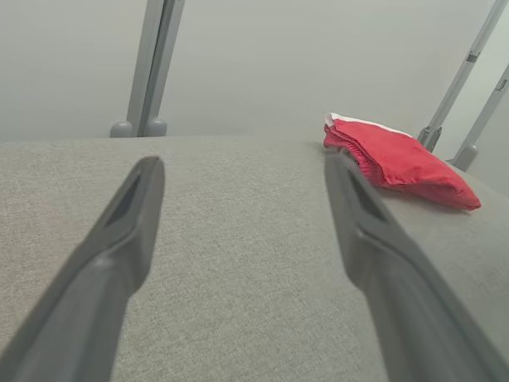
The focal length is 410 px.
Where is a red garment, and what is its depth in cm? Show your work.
Location: (403, 168)
Edge pixels: (325, 138), (467, 184)
Apparent span = √((467 − 325)² + (184 − 138)²) = 149 px
Physical span ≈ 17.7 cm
Distance = focal length × physical span ÷ apparent span = 410 × 17.7 ÷ 149 = 48.7 cm
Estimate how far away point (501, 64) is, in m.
1.195
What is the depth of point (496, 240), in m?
0.463
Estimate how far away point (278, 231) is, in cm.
34.8
